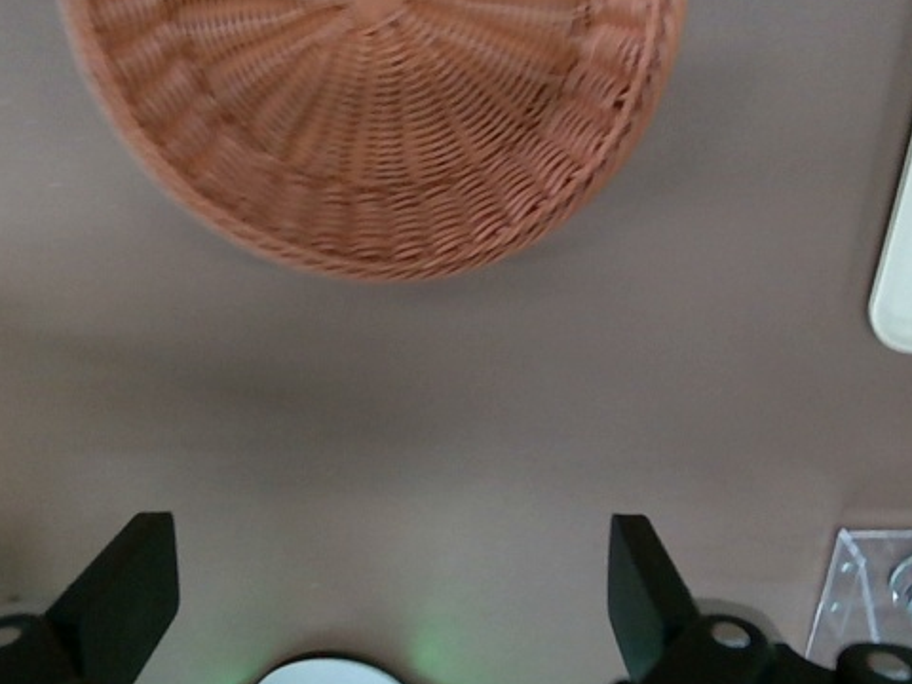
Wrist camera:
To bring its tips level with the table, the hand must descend 295 millimeters.
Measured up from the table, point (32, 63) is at 0 millimeters.
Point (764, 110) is 0 millimeters above the table.
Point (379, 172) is 15 millimeters above the table.
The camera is 418 millimeters above the table.
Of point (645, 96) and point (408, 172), point (645, 96) is higher.
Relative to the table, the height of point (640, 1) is 52 millimeters.
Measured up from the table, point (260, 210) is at 39 millimeters.
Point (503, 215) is 44 millimeters above the table.
